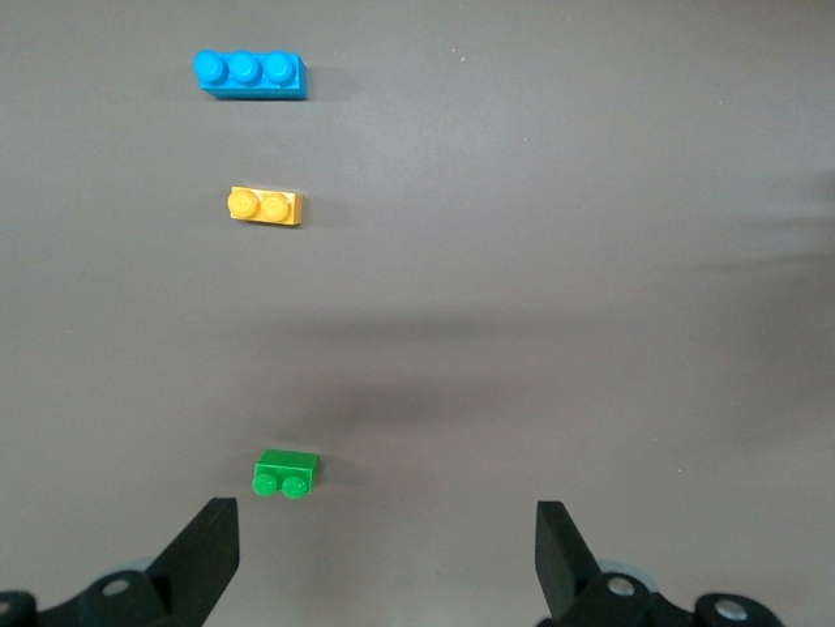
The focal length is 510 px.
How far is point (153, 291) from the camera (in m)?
0.547
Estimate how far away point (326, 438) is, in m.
0.587
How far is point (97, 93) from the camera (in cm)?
50.4
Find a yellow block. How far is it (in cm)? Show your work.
Location: (256, 205)
Opposite edges: (227, 202), (300, 210)
Apparent span = √((300 - 227)² + (210 - 202)²) = 73 px
Actual span ≈ 6.8 cm
Distance from the camera = focal length × actual span / apparent span = 510 × 6.8 / 73 = 47.5 cm
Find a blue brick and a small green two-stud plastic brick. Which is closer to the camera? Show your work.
Blue brick: at (242, 75), depth ≈ 45.7 cm
Small green two-stud plastic brick: at (288, 470), depth ≈ 55.3 cm
Depths: 45.7 < 55.3
Closer: blue brick
